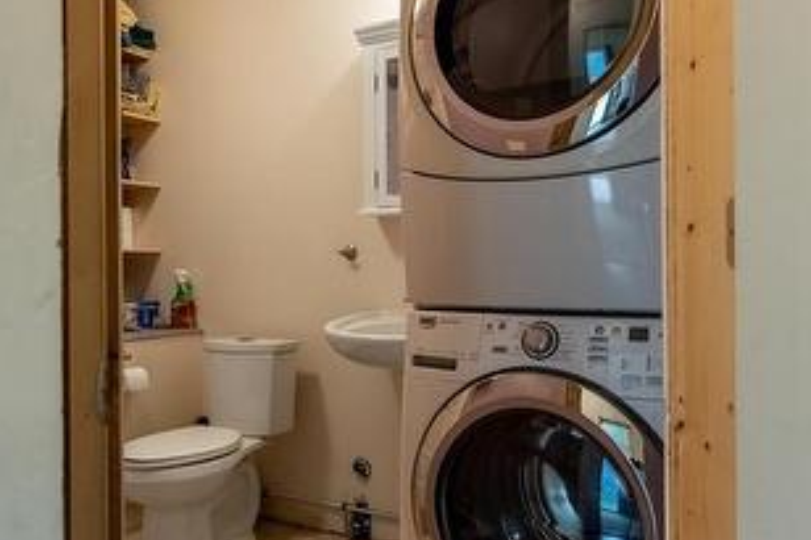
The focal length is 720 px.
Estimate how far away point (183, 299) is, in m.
3.016
